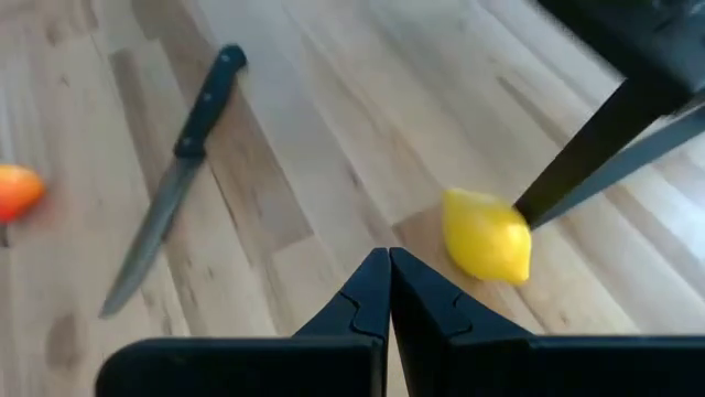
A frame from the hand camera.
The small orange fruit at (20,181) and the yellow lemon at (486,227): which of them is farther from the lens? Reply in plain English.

The farther one is the small orange fruit.

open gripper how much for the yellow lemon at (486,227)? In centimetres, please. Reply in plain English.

Best guess: 4.4 cm.

